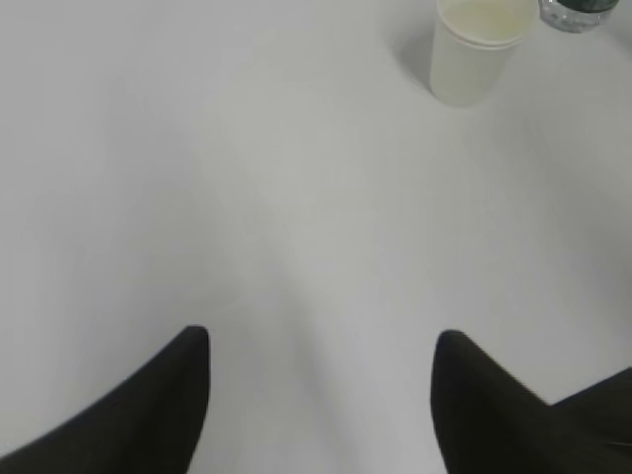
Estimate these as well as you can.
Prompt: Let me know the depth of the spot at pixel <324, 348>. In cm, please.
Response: around 32.6 centimeters

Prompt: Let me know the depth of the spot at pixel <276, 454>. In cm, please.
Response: around 30.0 centimeters

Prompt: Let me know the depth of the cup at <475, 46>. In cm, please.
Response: around 34.1 centimeters

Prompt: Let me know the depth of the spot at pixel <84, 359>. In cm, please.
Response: around 32.8 centimeters

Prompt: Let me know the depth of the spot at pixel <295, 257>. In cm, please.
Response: around 35.4 centimeters

